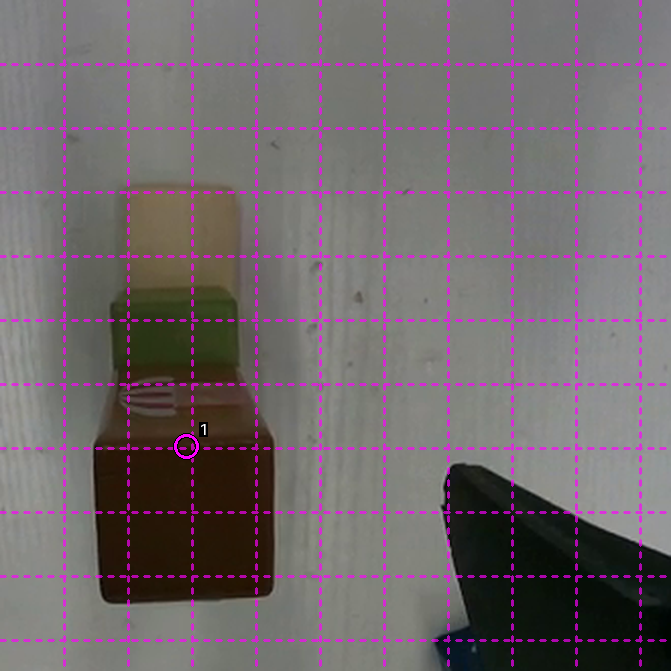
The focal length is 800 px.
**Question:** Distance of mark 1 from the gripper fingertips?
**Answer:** 2.1 centimetres

